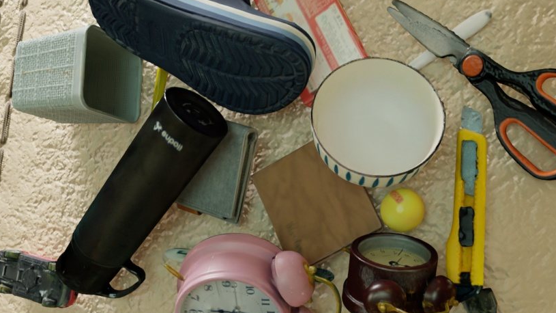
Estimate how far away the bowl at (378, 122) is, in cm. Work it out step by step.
Opposite edges: (311, 122), (445, 122)
Physical size across the view: about 12.1 cm
Size in pixels = 445 - 311 = 134 px
Focal length: about 630 px
Distance = focal length * physical size / size in pixels = 630 * 12.1 / 134 = 56.9 cm
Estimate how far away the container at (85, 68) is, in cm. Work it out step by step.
Opposite edges: (13, 72), (143, 72)
Physical size across the view: about 14.3 cm
Size in pixels = 143 - 13 = 130 px
Distance = focal length * physical size / size in pixels = 630 * 14.3 / 130 = 69.3 cm
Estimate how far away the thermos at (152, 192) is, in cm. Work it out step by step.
Opposite edges: (202, 96), (85, 293)
Physical size across the view: about 23.1 cm
Size in pixels = sqrt((202 - 85)^2 + (293 - 96)^2) = 229 px
Distance = focal length * physical size / size in pixels = 630 * 23.1 / 229 = 63.6 cm
